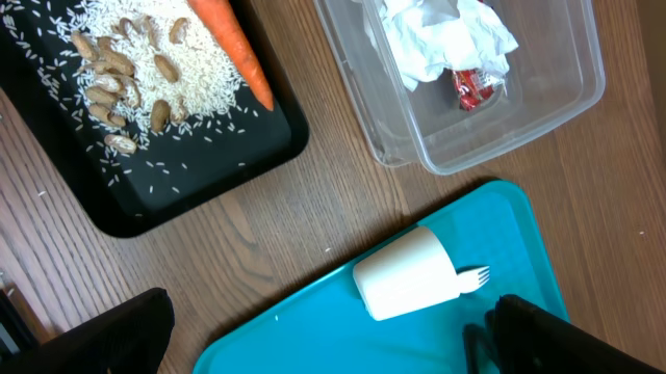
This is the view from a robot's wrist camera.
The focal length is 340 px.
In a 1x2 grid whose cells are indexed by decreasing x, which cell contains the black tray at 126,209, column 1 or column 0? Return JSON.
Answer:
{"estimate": "column 1"}
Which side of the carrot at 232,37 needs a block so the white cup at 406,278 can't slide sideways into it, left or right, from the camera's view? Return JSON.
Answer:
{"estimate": "right"}
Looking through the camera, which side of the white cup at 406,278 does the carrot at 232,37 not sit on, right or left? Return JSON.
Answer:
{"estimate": "right"}
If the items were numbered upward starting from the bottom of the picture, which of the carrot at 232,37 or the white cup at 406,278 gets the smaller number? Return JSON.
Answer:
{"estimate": "the white cup"}
